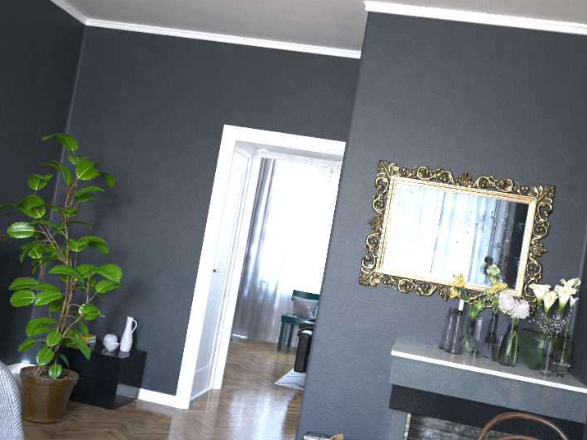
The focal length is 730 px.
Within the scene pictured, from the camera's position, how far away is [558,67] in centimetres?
434

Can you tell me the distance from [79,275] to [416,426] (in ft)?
7.69

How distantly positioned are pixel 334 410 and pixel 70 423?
5.86 ft

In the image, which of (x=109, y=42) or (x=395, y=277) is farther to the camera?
(x=109, y=42)

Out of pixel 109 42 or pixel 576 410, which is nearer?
pixel 576 410

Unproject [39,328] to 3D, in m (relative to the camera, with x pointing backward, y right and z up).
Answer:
(-4.76, -1.66, -0.71)

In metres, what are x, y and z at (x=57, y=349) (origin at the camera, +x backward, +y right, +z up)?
(-4.78, -1.55, -0.85)

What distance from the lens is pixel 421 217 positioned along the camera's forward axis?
4401 millimetres

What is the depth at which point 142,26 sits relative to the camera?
602cm

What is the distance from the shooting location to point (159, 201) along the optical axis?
5.92 meters

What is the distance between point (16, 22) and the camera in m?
5.19

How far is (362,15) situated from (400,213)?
4.55 feet

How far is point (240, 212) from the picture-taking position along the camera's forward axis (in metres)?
6.65

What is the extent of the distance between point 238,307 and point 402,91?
253 inches

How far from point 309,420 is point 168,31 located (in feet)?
11.0

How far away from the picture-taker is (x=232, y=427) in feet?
17.9

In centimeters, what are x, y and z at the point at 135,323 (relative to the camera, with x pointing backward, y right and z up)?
(-589, -128, -83)

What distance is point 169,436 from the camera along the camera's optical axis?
16.2ft

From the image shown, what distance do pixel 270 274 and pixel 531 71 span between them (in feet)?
21.2

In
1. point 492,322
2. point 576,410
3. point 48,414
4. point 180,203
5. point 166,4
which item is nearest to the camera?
point 576,410

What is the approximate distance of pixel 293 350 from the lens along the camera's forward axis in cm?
985

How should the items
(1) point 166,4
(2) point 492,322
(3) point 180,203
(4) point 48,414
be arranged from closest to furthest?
1. (2) point 492,322
2. (4) point 48,414
3. (1) point 166,4
4. (3) point 180,203
